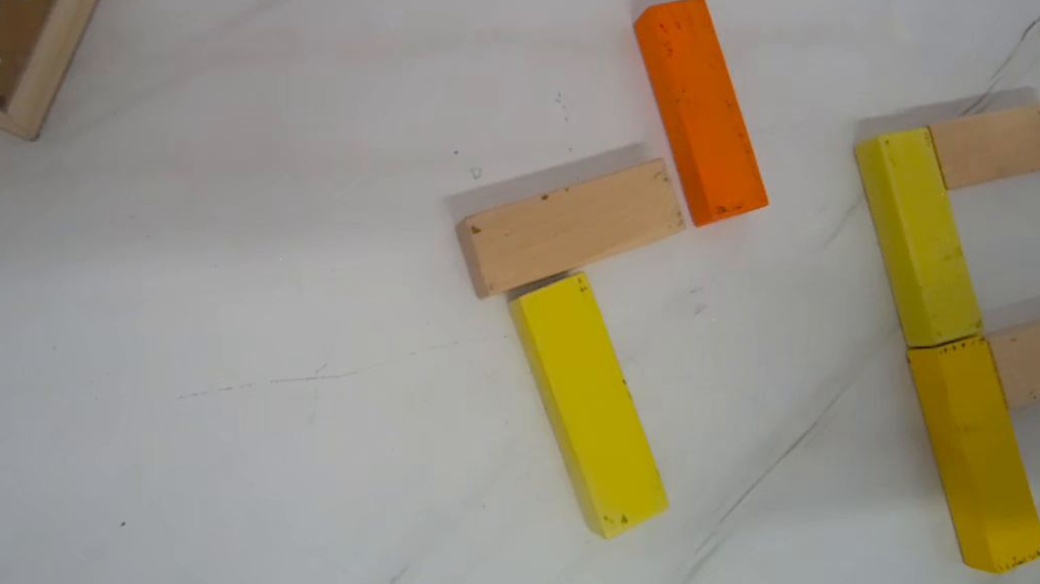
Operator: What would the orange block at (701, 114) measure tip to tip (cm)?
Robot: ~8.7 cm
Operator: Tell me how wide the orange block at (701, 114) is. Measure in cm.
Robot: ~3.2 cm
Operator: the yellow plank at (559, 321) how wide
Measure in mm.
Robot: ~31 mm
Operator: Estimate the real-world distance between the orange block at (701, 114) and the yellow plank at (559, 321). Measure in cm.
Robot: ~10.5 cm
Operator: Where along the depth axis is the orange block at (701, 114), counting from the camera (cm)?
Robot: ~28.3 cm
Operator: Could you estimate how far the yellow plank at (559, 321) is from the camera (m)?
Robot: ~0.257 m
